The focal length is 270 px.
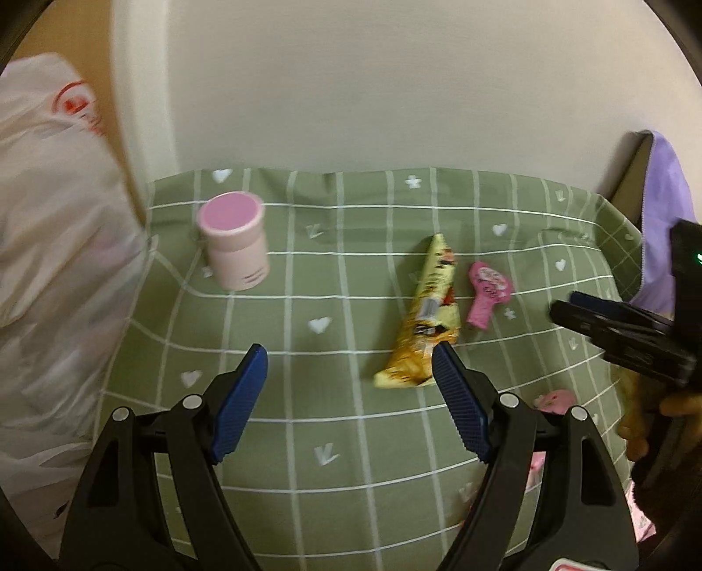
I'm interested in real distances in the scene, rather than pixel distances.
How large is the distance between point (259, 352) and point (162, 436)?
5.2cm

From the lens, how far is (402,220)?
0.823ft

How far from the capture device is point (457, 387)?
0.282 feet

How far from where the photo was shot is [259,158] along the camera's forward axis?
0.727 feet

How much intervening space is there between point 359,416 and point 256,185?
0.689 ft

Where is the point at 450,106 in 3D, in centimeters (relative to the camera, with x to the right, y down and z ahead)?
(9.3, -16.0, 19.5)

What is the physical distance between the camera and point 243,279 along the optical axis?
8.02 inches

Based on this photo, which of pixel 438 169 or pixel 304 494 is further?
pixel 438 169

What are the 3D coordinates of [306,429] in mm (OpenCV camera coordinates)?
(-27, 94, 154)

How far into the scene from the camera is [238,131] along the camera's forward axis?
0.647 ft

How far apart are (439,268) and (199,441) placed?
20.3cm

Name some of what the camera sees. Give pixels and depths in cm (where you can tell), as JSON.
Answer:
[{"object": "white plastic bag", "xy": [57, 264]}, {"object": "green checked tablecloth", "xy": [334, 272], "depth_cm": 23.6}, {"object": "yellow snack wrapper", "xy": [427, 316], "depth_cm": 18.6}, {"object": "lid", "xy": [232, 211], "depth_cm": 17.6}]

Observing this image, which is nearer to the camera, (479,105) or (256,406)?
(256,406)

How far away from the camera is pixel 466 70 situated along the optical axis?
0.165 m

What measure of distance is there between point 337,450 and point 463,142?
284 mm

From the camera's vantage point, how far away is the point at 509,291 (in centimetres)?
24.4

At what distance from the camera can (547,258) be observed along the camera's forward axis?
0.252 metres
